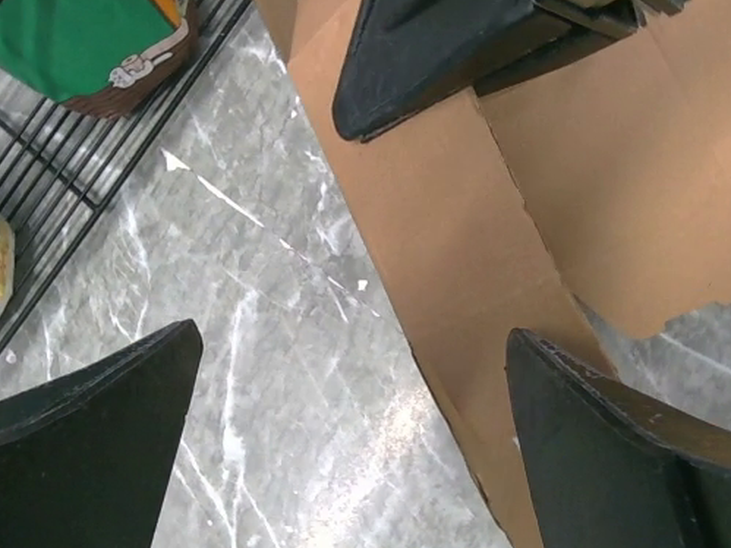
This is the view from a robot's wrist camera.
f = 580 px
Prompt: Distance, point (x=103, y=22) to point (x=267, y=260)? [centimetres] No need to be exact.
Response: ~16 centimetres

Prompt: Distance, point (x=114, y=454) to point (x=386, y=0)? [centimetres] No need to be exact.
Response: ~13 centimetres

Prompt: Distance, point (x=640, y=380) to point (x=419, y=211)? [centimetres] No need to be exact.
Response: ~18 centimetres

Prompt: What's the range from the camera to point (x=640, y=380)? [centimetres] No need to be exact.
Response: ~28 centimetres

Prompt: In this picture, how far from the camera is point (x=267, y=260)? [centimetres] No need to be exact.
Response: ~35 centimetres

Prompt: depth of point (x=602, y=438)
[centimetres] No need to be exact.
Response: ~9 centimetres

